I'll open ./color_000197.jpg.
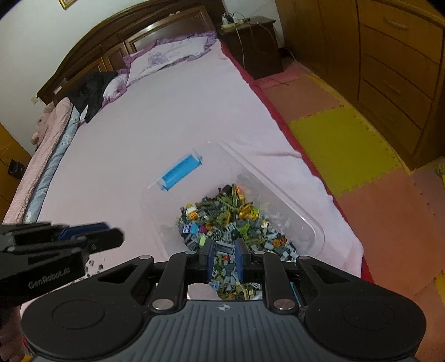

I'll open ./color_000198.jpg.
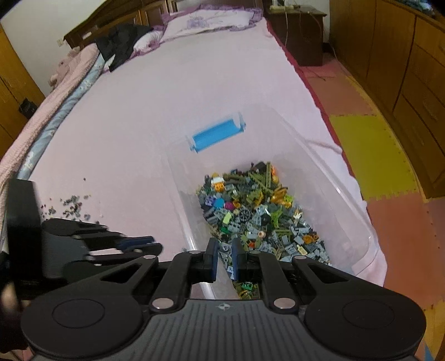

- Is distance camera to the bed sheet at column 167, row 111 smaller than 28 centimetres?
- No
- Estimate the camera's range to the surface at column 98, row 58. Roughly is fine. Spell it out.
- One hundred twenty-two centimetres
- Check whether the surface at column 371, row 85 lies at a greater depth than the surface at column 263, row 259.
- Yes
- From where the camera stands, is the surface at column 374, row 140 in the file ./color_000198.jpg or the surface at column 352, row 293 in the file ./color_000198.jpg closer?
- The surface at column 352, row 293 in the file ./color_000198.jpg
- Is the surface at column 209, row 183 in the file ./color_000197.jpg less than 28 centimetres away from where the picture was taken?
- No
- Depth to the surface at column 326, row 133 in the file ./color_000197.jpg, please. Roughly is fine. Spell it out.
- One hundred twelve centimetres
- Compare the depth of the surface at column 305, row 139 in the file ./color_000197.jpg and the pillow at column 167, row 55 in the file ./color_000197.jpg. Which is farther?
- The pillow at column 167, row 55 in the file ./color_000197.jpg
